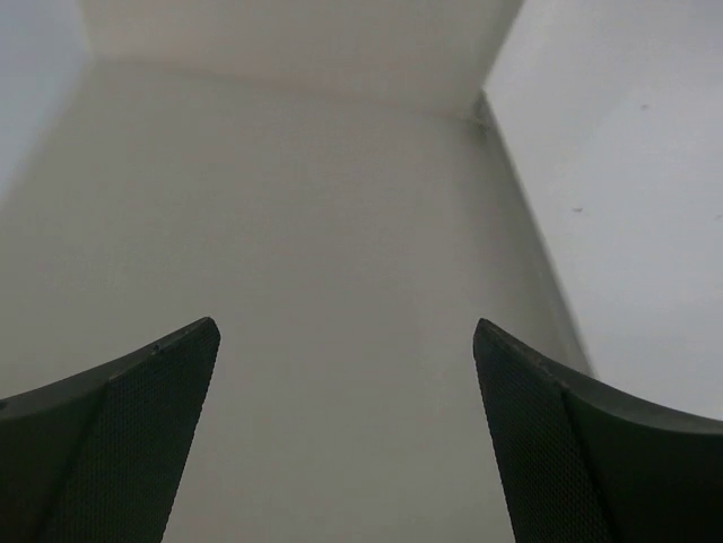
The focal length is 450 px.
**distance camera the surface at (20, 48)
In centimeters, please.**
47.1 cm

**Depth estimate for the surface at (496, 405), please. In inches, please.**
4.8 in

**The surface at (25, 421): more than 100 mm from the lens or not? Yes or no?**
no

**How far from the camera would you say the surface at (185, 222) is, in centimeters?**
45.8 cm

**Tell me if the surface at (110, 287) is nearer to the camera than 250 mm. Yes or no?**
no

